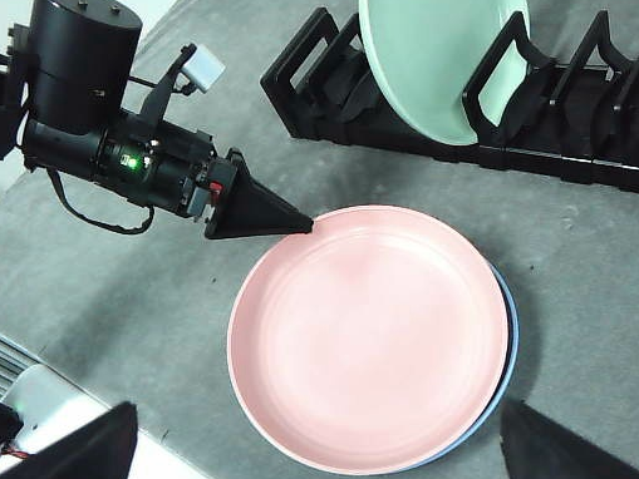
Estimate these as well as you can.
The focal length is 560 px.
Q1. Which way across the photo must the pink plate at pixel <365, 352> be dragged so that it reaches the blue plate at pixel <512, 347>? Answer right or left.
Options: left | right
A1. right

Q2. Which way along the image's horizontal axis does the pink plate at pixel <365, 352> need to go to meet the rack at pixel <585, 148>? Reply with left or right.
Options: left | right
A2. right

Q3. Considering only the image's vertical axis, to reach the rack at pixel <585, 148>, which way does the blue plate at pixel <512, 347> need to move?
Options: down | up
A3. up

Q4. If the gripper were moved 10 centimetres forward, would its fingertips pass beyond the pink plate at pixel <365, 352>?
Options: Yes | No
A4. No

